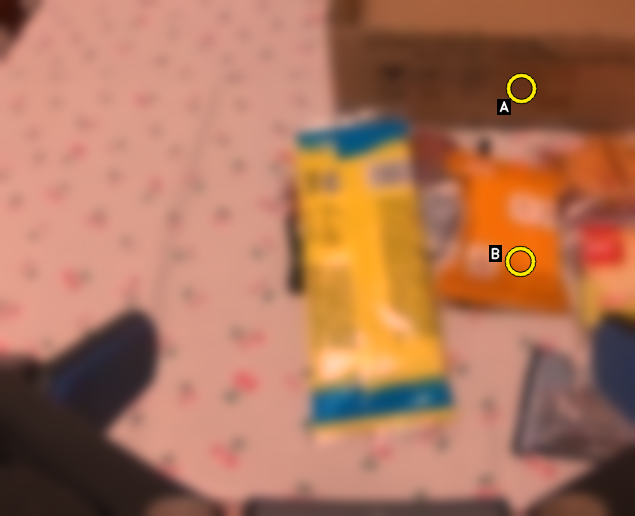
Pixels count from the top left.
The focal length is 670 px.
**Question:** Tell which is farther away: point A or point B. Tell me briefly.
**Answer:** point A

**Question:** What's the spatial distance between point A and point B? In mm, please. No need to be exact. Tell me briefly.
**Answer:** roughly 127 mm

